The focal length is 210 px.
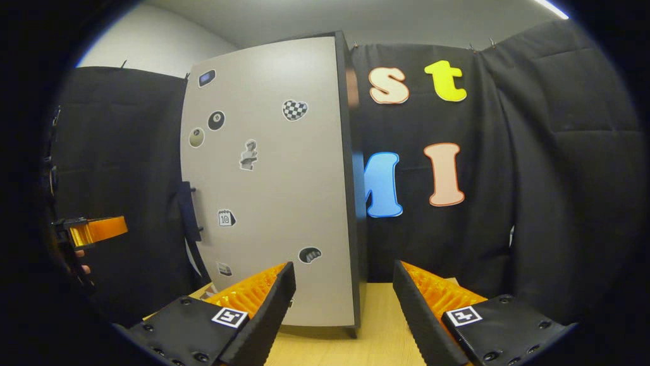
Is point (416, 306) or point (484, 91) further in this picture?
point (484, 91)

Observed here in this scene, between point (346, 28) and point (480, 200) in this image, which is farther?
point (346, 28)

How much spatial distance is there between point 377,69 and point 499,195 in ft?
2.69

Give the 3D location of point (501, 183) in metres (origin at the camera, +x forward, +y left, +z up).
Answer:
(0.591, -0.711, -0.001)

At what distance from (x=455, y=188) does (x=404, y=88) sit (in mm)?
538

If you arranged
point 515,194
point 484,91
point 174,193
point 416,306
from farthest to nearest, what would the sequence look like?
point 174,193
point 484,91
point 515,194
point 416,306

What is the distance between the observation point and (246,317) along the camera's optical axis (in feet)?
0.23

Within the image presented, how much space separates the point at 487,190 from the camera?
63.4 centimetres

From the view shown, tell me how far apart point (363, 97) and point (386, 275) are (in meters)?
0.86

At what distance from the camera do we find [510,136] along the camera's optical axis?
552 mm

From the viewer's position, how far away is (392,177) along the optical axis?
0.74 m

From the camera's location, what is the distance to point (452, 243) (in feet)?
2.28

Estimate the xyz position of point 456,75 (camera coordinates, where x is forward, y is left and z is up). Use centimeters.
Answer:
(70.4, -63.5, 60.9)

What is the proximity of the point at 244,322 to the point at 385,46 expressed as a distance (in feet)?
3.89

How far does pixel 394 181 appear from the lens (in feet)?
2.44

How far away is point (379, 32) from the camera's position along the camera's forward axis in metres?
0.83

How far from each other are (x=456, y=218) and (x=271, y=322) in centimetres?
84.3

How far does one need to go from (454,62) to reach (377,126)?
0.64 metres

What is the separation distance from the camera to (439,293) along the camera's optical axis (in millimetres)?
86

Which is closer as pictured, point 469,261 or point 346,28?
point 469,261

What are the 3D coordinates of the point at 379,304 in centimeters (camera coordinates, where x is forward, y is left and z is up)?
(59.8, -18.9, -50.8)

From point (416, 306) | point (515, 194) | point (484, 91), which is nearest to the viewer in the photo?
point (416, 306)

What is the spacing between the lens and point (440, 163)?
0.72m
